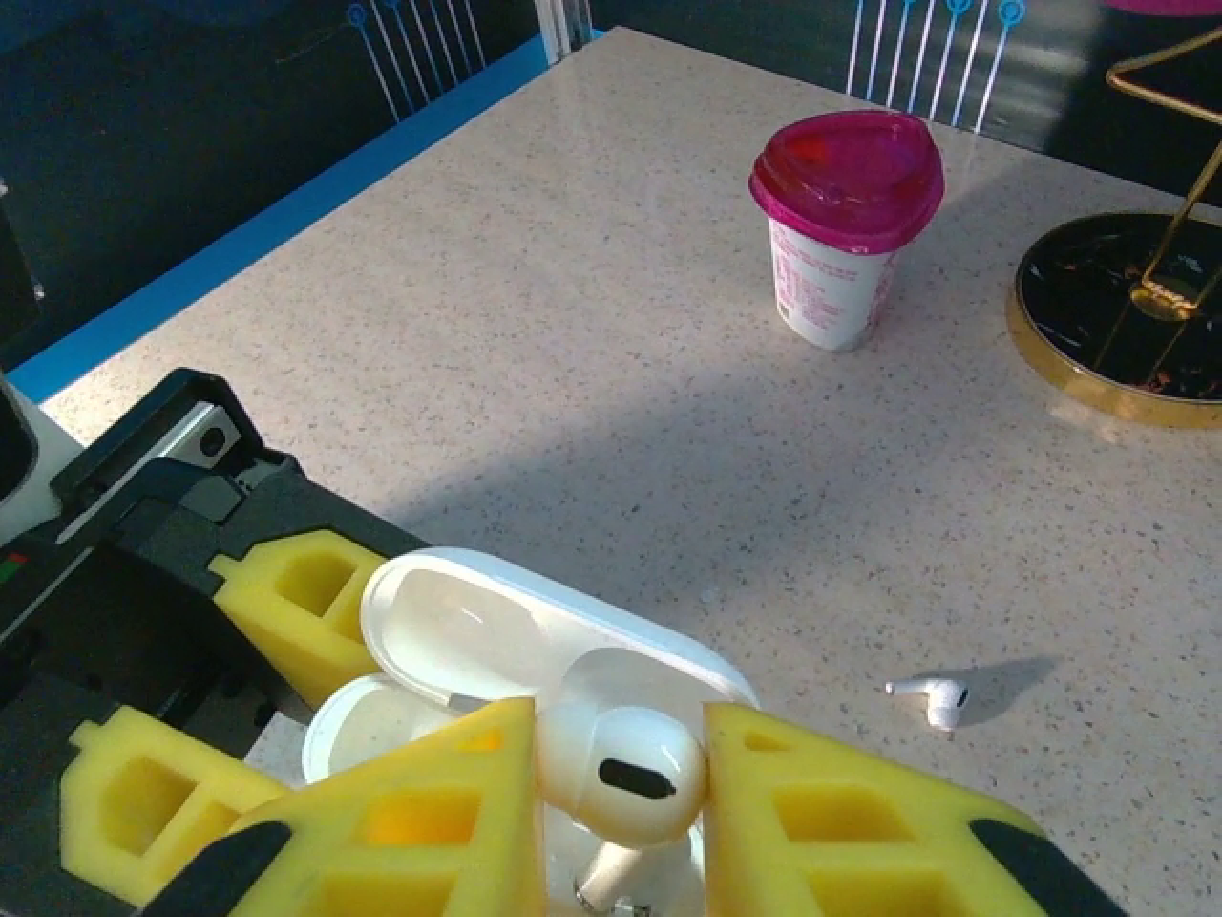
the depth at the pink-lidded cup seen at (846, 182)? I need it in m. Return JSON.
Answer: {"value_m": 0.369}
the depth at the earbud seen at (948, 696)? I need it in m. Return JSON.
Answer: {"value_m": 0.315}
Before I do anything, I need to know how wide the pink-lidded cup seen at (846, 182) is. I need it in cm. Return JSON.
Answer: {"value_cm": 8.9}
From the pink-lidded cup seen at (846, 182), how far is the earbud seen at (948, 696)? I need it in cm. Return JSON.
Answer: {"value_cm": 24.6}
